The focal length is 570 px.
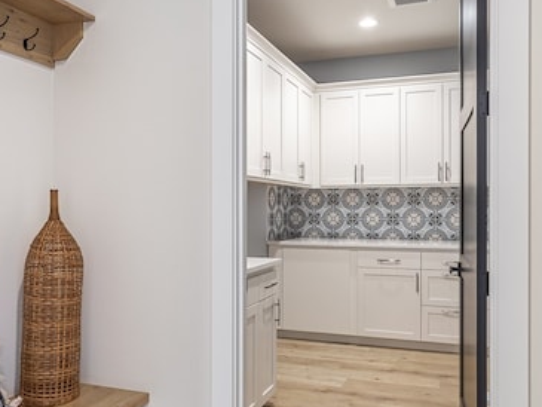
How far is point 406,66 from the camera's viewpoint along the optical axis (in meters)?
5.55

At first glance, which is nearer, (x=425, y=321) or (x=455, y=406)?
(x=455, y=406)

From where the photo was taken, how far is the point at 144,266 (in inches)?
85.3

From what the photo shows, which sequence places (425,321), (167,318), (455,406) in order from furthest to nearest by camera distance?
1. (425,321)
2. (455,406)
3. (167,318)

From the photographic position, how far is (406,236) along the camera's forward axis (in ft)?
18.5

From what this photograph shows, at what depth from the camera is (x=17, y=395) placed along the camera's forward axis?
2102 mm

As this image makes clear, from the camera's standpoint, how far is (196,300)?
2.10 meters

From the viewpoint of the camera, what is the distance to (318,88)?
5.42 m

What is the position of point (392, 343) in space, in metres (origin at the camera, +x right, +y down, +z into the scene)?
(1.03, 1.21, 5.00)

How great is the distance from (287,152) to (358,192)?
58.5 inches

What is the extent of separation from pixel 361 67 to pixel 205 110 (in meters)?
3.88

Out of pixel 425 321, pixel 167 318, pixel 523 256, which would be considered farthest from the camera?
pixel 425 321

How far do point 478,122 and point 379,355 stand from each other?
3.17 m

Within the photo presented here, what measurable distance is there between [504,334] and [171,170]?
1.25m

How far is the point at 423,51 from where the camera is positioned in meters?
5.50

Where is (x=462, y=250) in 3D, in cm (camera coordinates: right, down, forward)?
(85, 21, 263)

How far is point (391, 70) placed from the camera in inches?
220

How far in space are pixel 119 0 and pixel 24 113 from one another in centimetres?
58

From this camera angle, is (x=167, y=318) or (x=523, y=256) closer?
(x=523, y=256)

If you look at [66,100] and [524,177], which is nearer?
[524,177]

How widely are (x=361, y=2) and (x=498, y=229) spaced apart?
2.77m

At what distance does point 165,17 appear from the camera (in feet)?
7.02

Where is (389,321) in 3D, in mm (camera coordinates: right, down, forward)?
(1000, 1007, 4965)
